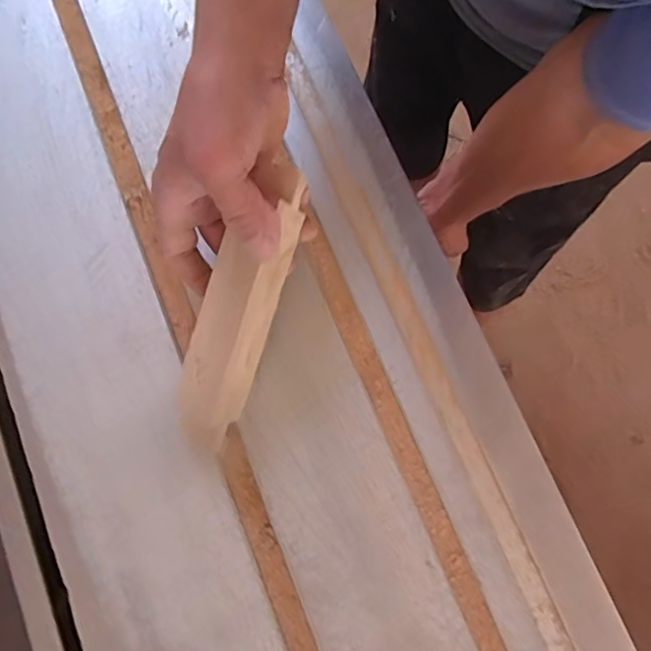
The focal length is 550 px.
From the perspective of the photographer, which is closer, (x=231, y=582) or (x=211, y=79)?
(x=211, y=79)

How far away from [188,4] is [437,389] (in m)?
0.35

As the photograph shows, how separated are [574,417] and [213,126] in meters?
1.15

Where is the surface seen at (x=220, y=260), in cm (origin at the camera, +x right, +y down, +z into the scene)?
(-6.2, -3.9, 32.6)

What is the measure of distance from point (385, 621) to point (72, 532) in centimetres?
20.0

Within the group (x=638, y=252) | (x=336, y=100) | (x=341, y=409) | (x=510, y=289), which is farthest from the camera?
(x=638, y=252)

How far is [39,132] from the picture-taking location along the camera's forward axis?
40.6cm

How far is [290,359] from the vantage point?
0.37 metres

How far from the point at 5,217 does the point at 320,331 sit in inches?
9.42

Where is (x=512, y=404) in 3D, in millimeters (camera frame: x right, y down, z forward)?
(123, 52, 365)

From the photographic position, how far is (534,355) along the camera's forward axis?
4.097 ft

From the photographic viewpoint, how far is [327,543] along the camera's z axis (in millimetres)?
345

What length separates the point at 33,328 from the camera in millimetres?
371

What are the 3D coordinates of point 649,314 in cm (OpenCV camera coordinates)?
(74.6, -2.6, 127.1)

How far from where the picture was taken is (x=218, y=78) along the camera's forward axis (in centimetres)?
27.9

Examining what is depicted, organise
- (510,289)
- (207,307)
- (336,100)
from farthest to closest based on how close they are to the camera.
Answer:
(510,289)
(336,100)
(207,307)

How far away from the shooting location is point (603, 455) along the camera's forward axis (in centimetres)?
117.9

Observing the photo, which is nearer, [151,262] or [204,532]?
[204,532]

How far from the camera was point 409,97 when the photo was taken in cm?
77.9

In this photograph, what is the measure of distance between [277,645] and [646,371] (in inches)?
46.29

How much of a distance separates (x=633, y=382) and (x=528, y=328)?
10.01 inches

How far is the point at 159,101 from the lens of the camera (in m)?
0.41

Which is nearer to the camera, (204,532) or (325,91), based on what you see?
(204,532)
